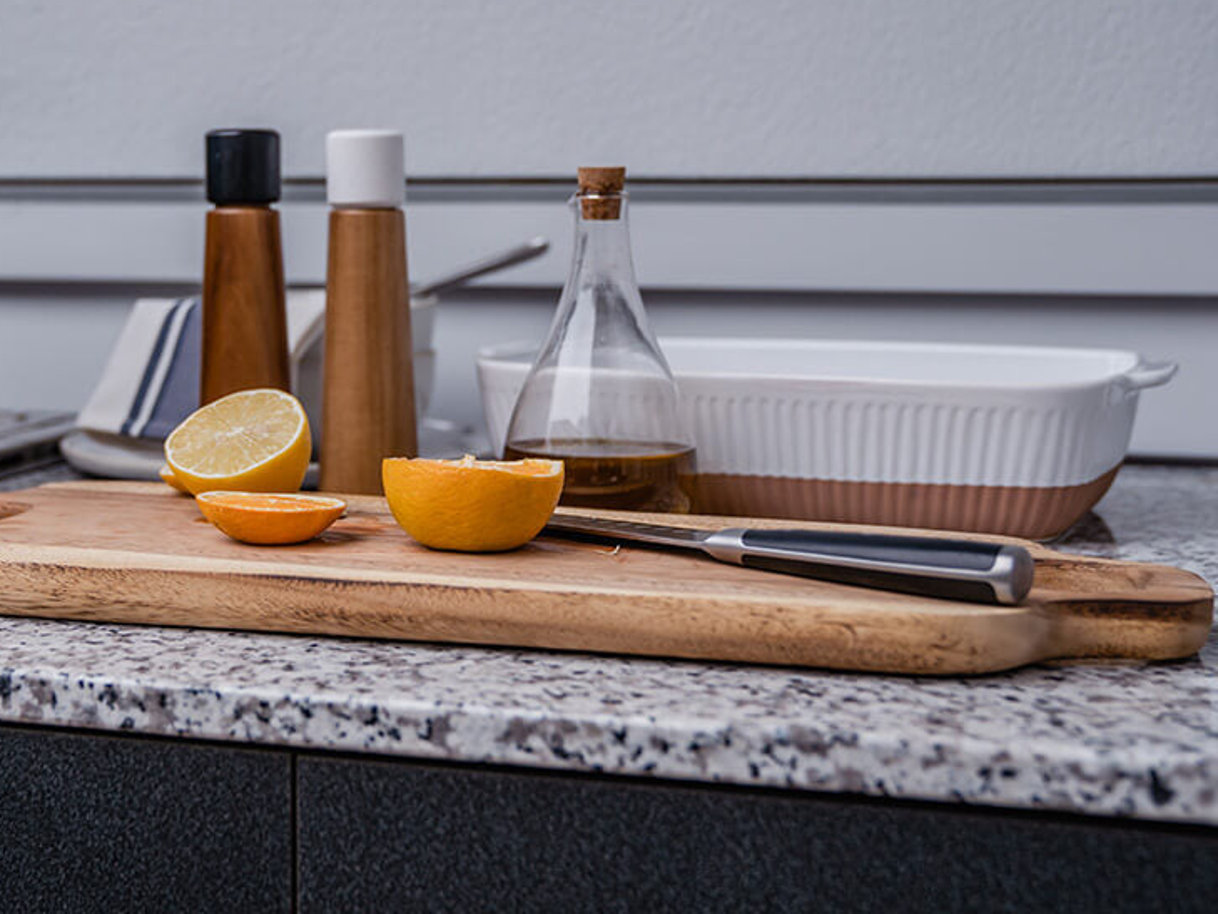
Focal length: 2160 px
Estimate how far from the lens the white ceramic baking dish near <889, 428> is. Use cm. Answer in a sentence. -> In this image, the depth of the white ceramic baking dish near <889, 428> is roughly 101.9 centimetres.
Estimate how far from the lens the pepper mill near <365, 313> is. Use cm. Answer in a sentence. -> In this image, the depth of the pepper mill near <365, 313> is roughly 107.6 centimetres.
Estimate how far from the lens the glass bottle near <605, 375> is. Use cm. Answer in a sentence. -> In this image, the depth of the glass bottle near <605, 375> is roughly 102.4 centimetres.
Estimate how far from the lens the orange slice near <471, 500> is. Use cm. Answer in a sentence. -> In this image, the depth of the orange slice near <471, 500> is roughly 92.7 centimetres.
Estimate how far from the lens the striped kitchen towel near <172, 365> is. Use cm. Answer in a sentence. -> In this image, the depth of the striped kitchen towel near <172, 365> is roughly 122.1 centimetres.
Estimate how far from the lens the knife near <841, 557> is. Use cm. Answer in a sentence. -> In this image, the depth of the knife near <841, 557> is roughly 86.9 centimetres.
